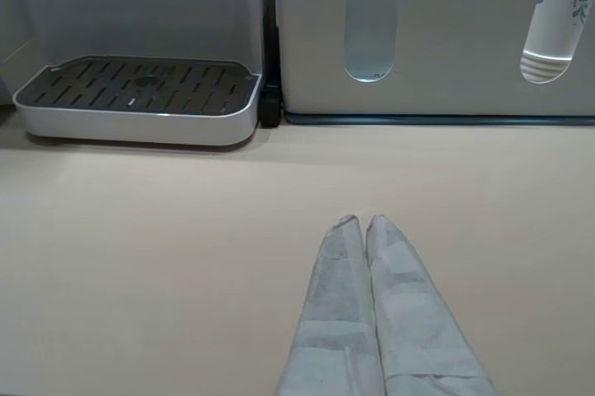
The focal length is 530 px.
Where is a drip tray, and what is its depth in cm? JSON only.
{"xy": [117, 84], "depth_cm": 44.0}
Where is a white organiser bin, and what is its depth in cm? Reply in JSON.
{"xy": [454, 75], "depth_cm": 42.8}
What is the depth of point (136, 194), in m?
0.381
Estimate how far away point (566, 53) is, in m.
0.420
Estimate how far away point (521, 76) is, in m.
0.429
